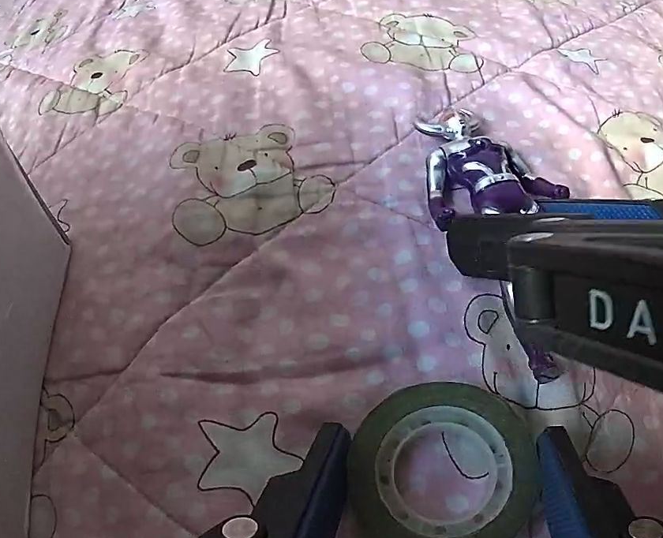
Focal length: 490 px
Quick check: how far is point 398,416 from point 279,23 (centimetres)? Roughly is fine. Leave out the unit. 22
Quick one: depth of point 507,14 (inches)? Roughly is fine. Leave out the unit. 10
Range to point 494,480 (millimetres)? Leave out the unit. 112
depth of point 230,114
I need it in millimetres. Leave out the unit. 199
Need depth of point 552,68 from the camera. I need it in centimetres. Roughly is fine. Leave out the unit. 22
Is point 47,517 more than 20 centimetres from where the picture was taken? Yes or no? No.
